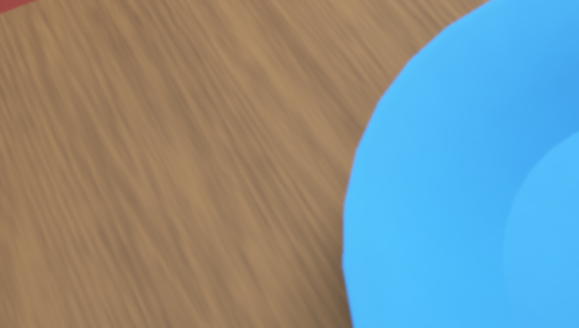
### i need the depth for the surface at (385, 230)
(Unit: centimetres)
approximately 16.9 cm

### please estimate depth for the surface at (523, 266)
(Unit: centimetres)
approximately 17.8 cm

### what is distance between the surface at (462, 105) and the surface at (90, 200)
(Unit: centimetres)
approximately 10.5 cm

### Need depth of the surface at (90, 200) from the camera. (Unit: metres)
approximately 0.193 m

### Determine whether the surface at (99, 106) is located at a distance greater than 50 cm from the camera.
no

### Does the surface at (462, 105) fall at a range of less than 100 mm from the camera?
no

